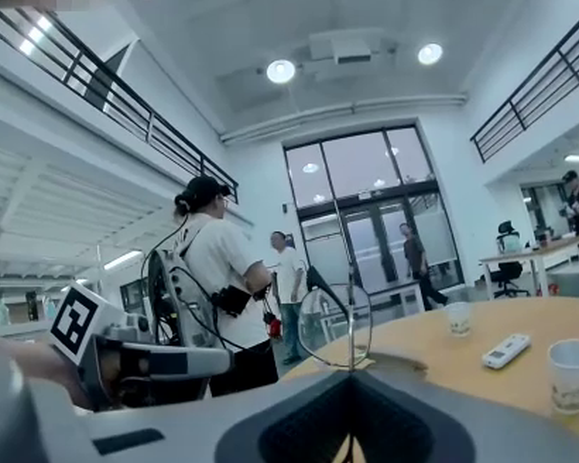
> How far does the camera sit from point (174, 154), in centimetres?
Point (174, 154) sits about 327.7 centimetres away.
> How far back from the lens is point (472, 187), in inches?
Estimated at 143.8 inches.
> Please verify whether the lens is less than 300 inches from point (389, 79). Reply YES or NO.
YES.
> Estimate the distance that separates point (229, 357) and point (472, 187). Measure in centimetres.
Roughly 546.4 centimetres.
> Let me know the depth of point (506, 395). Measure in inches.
Close to 6.0 inches.
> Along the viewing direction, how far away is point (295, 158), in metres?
Somewhere near 5.224 metres.
